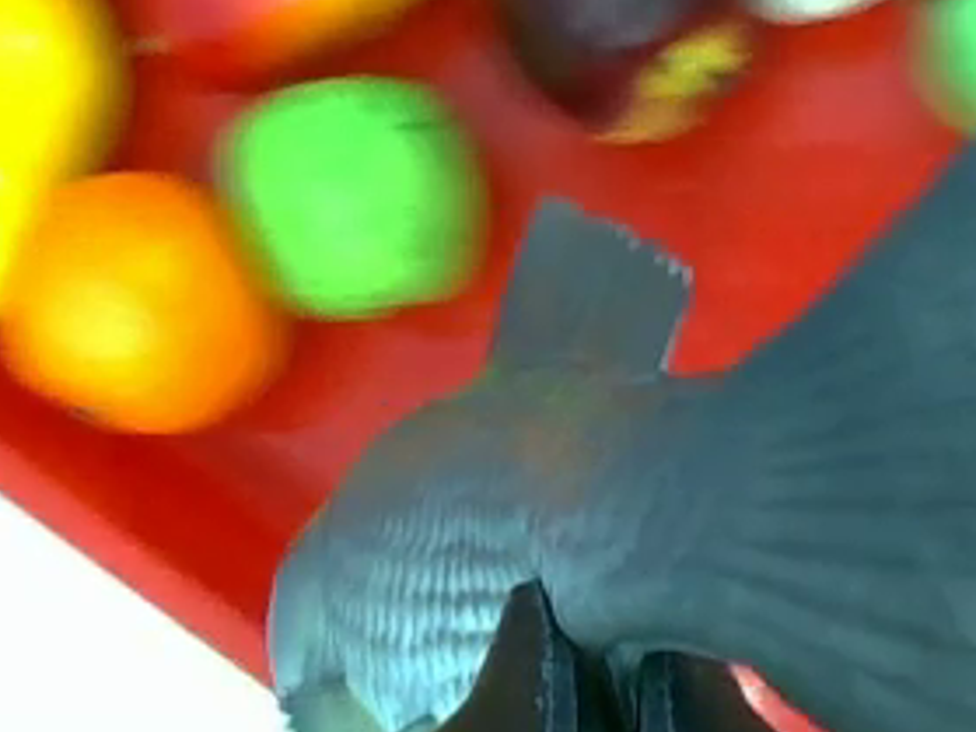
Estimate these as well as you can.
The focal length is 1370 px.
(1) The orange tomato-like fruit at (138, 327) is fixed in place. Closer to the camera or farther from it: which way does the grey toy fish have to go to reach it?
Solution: farther
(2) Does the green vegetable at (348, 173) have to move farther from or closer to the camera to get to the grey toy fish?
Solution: closer
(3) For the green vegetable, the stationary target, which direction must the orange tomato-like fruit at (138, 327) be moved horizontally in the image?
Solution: right
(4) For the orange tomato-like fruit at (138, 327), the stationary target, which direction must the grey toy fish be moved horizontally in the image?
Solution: left
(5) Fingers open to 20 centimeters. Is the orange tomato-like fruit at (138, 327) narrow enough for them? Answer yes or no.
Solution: yes
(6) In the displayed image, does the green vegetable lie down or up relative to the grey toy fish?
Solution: up
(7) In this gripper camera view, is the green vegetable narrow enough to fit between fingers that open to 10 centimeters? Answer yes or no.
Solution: yes
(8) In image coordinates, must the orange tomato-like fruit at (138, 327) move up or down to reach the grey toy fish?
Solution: down
